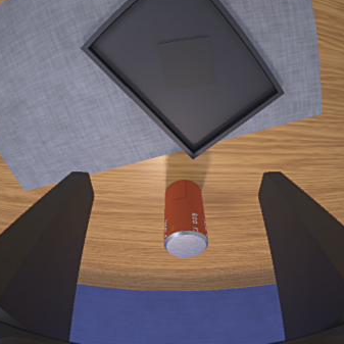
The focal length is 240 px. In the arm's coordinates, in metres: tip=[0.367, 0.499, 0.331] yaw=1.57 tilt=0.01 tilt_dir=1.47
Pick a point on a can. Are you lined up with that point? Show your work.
Can: at (185, 219)
Where the gripper would land: (173, 58)
Error right in the image ≈ 0.015 m
Error up in the image ≈ -0.206 m
Image right, in the arm's axes = (cos(yaw), sin(yaw)) = (cos(1.57), sin(1.57)) = (0.001, 1.000)
Image up, in the arm's axes = (-sin(yaw), cos(yaw)) = (-1.000, 0.001)
Move = error right · image right + error up · image up = 0.015 · (0.001, 1.000) + (-0.206) · (-1.000, 0.001) = (0.206, 0.015) m
New position = tip + move = (0.367, 0.499) + (0.206, 0.015) = (0.573, 0.514) m
Distance to move = √(0.206² + 0.015²) = 0.207 m
Lined up (within 0.02 m)? 0.207 ≥ 0.02, so no
